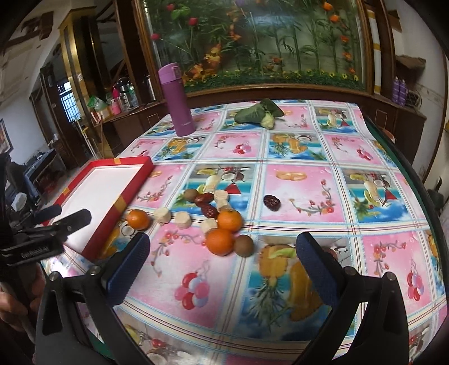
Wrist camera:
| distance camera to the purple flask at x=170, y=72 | 0.37 metres |
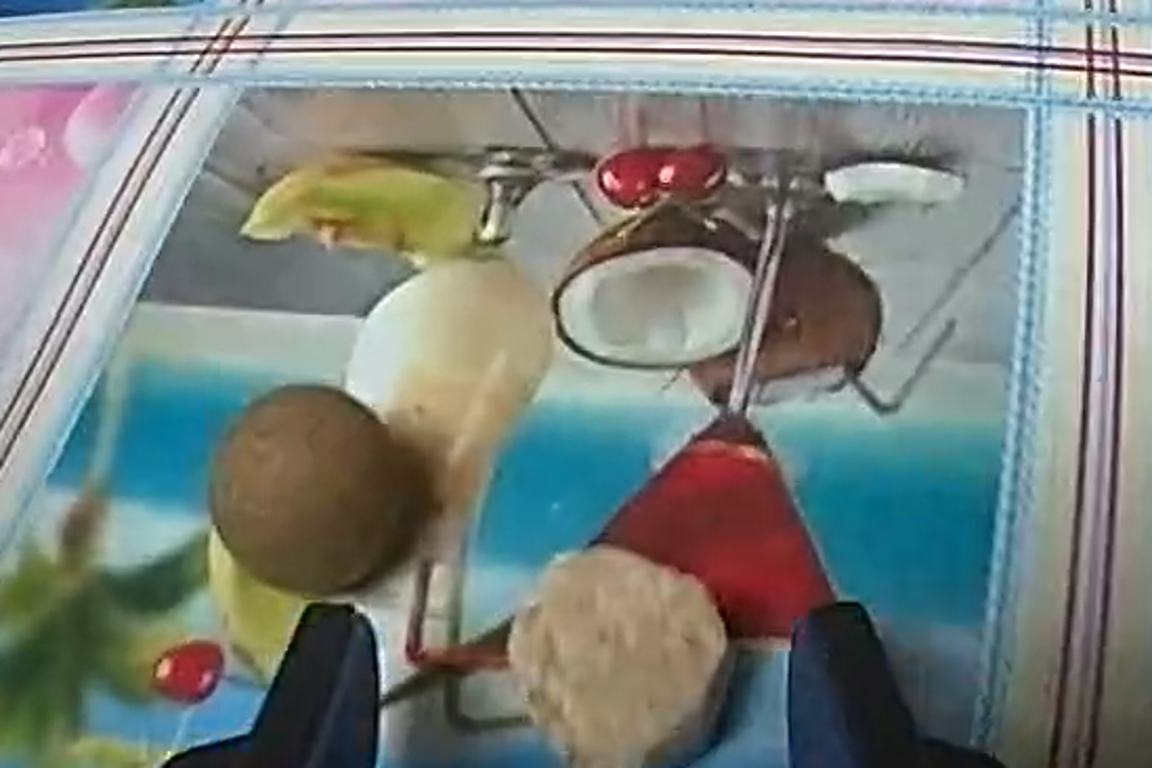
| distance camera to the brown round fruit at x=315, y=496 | 0.14 metres |
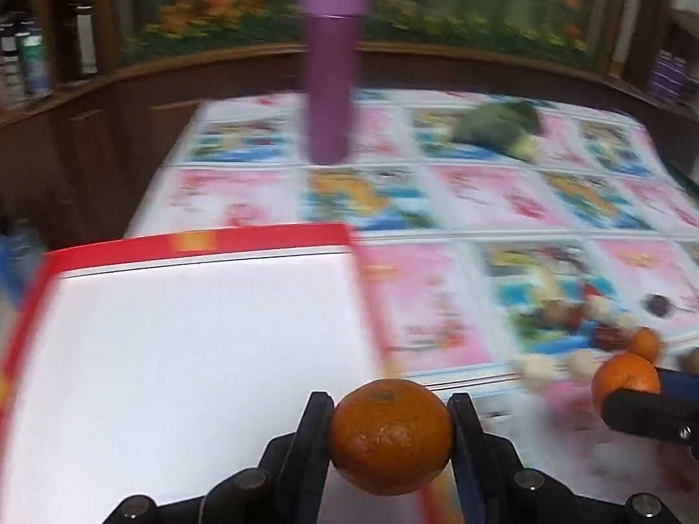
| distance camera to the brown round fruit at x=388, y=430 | 0.10 metres |
